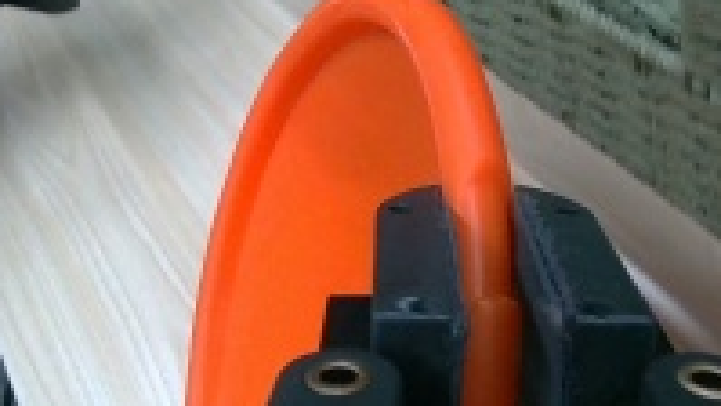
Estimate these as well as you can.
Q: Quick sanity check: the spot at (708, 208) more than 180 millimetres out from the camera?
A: yes
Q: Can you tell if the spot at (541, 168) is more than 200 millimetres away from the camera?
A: yes
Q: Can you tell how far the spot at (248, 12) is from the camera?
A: about 435 millimetres
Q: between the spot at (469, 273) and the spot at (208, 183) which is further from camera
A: the spot at (208, 183)
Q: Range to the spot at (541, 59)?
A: about 299 millimetres
